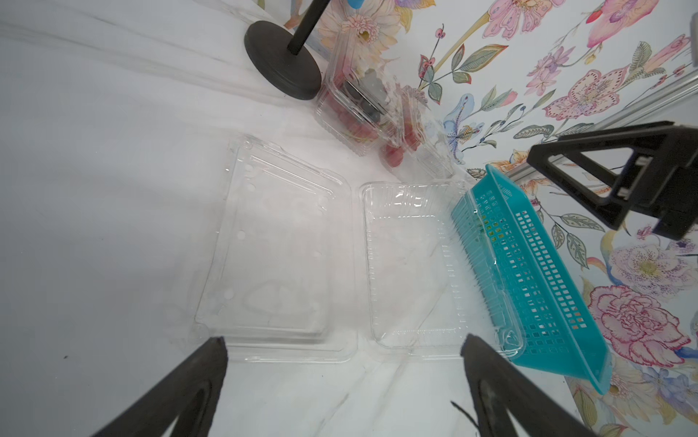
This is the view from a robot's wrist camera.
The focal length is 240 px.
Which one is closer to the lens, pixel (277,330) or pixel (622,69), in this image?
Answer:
Pixel (277,330)
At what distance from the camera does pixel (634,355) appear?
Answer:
Roughly 52.5 centimeters
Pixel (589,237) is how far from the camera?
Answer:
Roughly 62.8 centimeters
